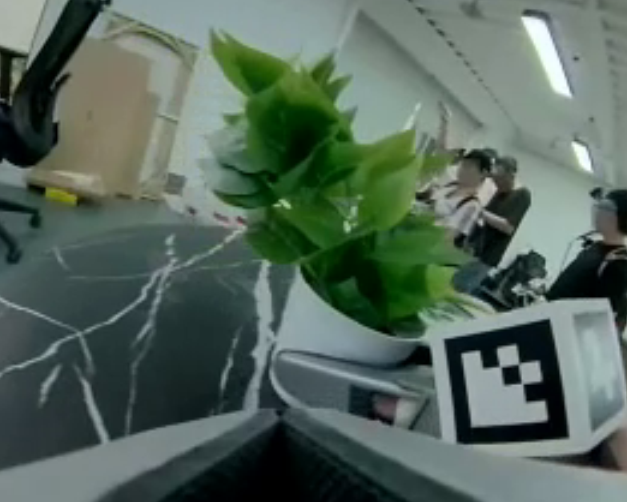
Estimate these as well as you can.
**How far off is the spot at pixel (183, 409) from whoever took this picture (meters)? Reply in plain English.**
The distance between the lens and the spot at pixel (183, 409) is 0.220 meters.

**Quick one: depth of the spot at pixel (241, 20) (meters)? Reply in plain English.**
The distance from the camera to the spot at pixel (241, 20) is 2.560 meters.

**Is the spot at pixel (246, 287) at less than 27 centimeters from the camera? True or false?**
False

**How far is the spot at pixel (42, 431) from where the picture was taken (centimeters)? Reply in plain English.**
Seen from the camera, the spot at pixel (42, 431) lies at a depth of 15.2 centimeters.

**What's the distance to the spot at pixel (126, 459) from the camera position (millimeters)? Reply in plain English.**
The spot at pixel (126, 459) has a depth from the camera of 71 millimeters.

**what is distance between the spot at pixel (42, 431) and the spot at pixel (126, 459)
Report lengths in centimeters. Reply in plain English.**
The vector from the spot at pixel (42, 431) to the spot at pixel (126, 459) has a length of 13.8 centimeters.

